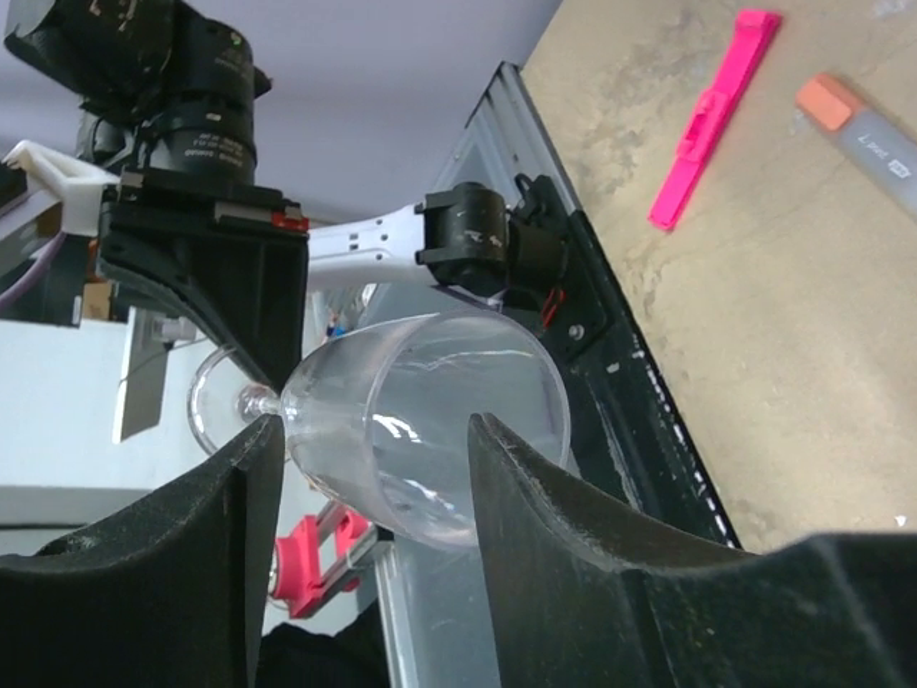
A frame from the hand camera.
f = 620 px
To get the highlighter seen at [913, 178] closer to the gripper, should someone slide it left or right in the camera image? Answer: Left
Scanning this image left to right, as in English, would you reach the orange cap seen at [828, 101] after or before the centre? Answer: After
Would the highlighter seen at [913, 178] mostly fit inside a crop of the image's left half? Answer: No
Suppose another picture is butted against this photo's left edge. Is the orange cap seen at [828, 101] nearer that shared border than the opposite edge? Answer: No
